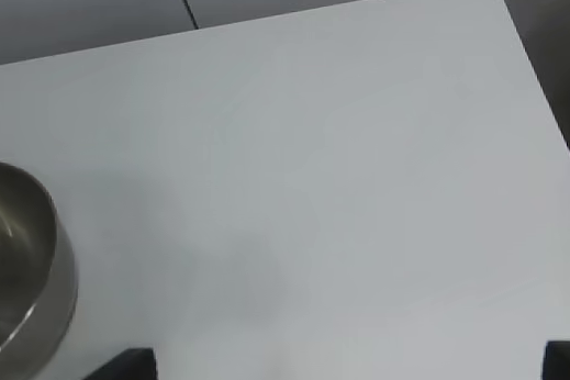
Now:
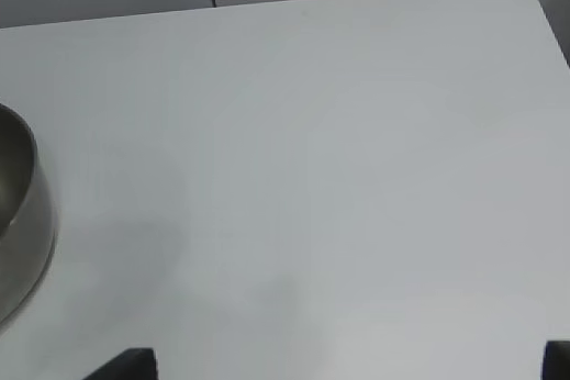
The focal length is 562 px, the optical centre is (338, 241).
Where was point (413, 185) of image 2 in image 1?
[390, 172]
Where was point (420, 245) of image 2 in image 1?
[397, 230]
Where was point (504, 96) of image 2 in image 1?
[476, 84]
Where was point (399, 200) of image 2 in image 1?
[377, 188]
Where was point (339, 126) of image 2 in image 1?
[319, 118]
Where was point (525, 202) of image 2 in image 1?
[497, 186]
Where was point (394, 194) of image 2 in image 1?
[372, 182]
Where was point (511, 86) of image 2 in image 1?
[483, 75]
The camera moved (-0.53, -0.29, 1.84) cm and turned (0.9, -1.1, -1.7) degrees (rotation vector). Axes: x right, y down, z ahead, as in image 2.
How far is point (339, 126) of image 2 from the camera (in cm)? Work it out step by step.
Match in image 1: (319, 118)
Lens distortion: small
Corrected for the turn = (319, 118) rotated by (-0.9, 1.1, 1.7) degrees = (333, 127)
Parallax in x = 333 - 339 = -6 px, too small to triangulate
Estimated depth ≈ 47.6 cm
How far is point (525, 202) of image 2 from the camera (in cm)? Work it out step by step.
Match in image 1: (497, 186)
Lens distortion: small
Corrected for the turn = (497, 186) rotated by (-0.9, 1.1, 1.7) degrees = (510, 200)
Parallax in x = 510 - 525 = -15 px
Pixels from centre = 510 - 338 = 172 px
Depth = (focal length · move right - pixels from centre · move ahead) / parallax = (562 · (-0.53) - 172 · 1.84) / (-15) = (-297.86 - 316.48) / (-15) = -614.34 / (-15) = 41.0 cm
